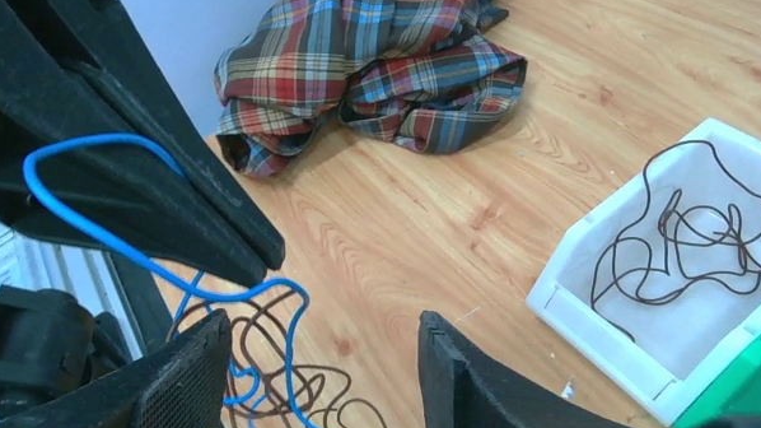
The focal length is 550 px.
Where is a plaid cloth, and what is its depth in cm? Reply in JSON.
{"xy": [369, 52], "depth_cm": 51.9}
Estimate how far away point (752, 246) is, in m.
0.394
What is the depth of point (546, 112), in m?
0.539
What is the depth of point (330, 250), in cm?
51.3
